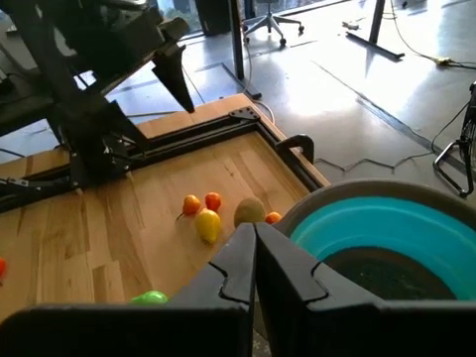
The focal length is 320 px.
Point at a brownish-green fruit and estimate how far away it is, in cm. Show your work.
Position in the image: (251, 209)
Edges: (234, 214), (264, 208)
Span in pixels = sqrt((264 - 234)^2 + (214 - 208)^2) = 31 px
Physical span ≈ 5.1 cm
Depth = focal length * physical span / span in pixels = 320 * 5.1 / 31 = 52.6 cm
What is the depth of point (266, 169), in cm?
66.5
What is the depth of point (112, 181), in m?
0.685
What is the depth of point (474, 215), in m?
0.272
